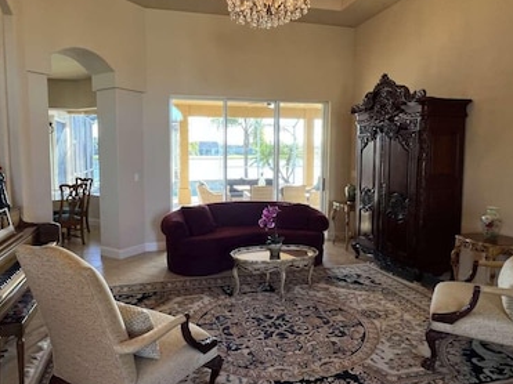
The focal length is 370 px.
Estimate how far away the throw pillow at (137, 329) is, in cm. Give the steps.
Opposite edges: (133, 305), (148, 359)
Actual span ≈ 28.7 cm
Apparent span = √((148 - 133)² + (359 - 305)²) = 56 px
Distance from the camera = focal length × actual span / apparent span = 370 × 28.7 / 56 = 189.6 cm
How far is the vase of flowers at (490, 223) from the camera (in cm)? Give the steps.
Opposite edges: (490, 205), (490, 240)
Actual span ≈ 33.8 cm
Apparent span = 240 - 205 = 35 px
Distance from the camera = focal length × actual span / apparent span = 370 × 33.8 / 35 = 357.3 cm
